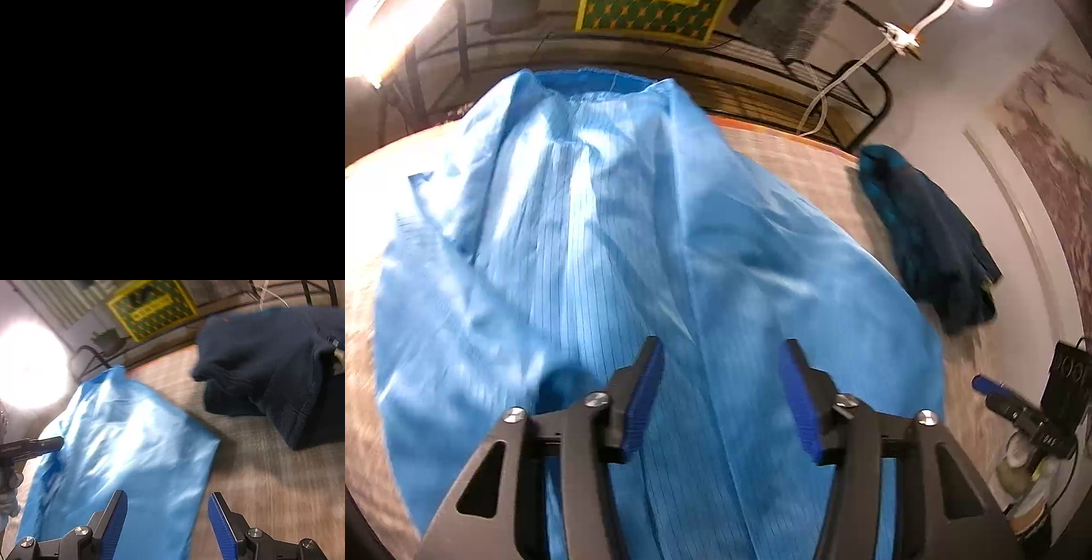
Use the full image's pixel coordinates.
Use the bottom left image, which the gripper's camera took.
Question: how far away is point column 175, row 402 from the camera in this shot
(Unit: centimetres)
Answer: 31 centimetres.

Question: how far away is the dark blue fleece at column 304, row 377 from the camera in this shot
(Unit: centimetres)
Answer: 15 centimetres.

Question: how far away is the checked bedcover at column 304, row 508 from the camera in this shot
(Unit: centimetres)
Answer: 13 centimetres.

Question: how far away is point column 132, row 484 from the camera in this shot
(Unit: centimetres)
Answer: 19 centimetres.

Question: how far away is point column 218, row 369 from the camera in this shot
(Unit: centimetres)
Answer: 19 centimetres.

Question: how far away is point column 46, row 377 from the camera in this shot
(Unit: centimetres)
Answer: 66 centimetres.

